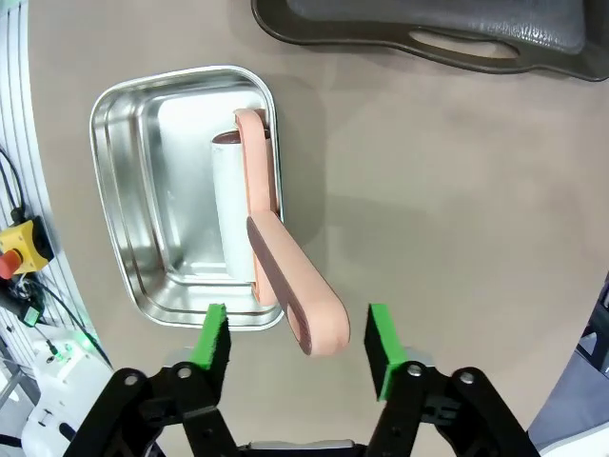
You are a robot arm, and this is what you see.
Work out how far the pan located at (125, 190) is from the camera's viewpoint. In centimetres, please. 23.5 centimetres
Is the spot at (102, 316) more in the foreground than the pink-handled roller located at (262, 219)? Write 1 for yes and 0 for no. 0
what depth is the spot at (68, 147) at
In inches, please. 10.1 inches
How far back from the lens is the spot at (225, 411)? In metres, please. 0.389 metres
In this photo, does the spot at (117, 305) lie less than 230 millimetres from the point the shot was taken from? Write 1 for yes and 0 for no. 0
